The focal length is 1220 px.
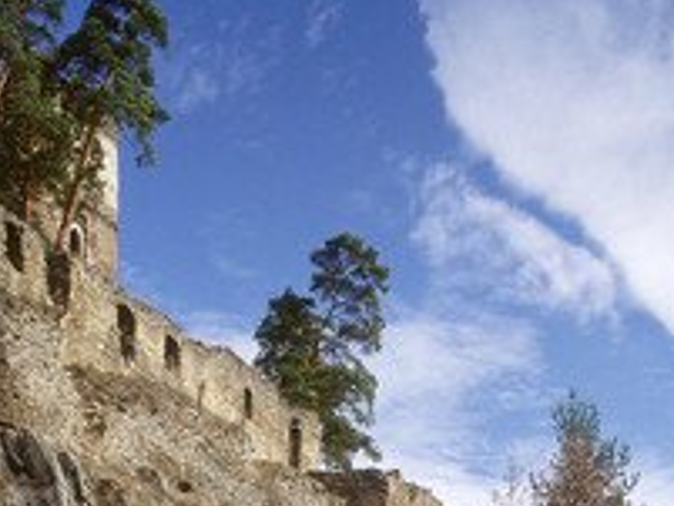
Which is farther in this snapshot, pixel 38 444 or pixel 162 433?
pixel 162 433

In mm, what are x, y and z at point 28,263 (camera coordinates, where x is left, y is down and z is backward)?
(9489, 322, -36787)

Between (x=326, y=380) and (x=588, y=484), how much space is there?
2177 centimetres

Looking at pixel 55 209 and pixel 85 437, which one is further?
pixel 55 209

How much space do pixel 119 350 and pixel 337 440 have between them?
1767cm

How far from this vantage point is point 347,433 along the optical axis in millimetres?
55482

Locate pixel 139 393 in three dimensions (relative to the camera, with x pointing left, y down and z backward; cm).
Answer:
(605, 429, -3694)

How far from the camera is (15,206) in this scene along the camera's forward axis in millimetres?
42943

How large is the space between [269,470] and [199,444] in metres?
4.23

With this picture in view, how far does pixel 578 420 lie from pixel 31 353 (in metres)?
16.0

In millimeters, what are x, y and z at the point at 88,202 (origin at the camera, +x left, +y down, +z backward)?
(10379, -2086, -50101)

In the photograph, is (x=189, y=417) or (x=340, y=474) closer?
(x=189, y=417)

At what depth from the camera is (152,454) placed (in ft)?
118

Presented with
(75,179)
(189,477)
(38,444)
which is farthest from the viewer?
(75,179)

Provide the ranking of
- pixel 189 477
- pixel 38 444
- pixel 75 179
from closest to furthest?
pixel 38 444
pixel 189 477
pixel 75 179

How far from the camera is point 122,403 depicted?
35851 millimetres

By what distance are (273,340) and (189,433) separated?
19328 millimetres

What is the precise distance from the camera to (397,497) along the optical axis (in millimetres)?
46745

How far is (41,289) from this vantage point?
121 ft

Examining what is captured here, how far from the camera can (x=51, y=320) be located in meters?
34.8

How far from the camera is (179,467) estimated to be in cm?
3653

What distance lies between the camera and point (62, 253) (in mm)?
38897

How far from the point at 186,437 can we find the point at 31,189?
11537 millimetres
